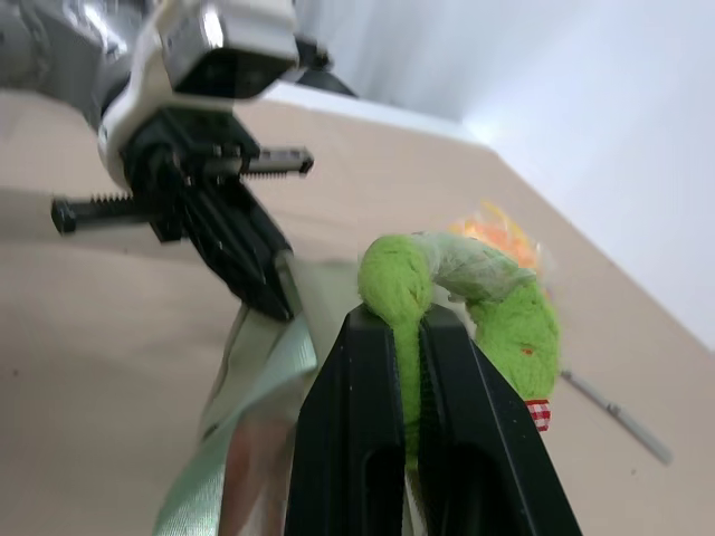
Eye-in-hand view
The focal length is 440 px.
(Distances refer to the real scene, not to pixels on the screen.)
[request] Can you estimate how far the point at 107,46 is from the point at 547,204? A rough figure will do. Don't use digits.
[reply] Sixty-six centimetres
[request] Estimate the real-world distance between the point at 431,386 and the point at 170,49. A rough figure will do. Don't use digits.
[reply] Fifteen centimetres
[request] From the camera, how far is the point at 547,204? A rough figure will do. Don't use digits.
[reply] Seventy centimetres
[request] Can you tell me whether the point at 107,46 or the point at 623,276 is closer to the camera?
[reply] The point at 107,46
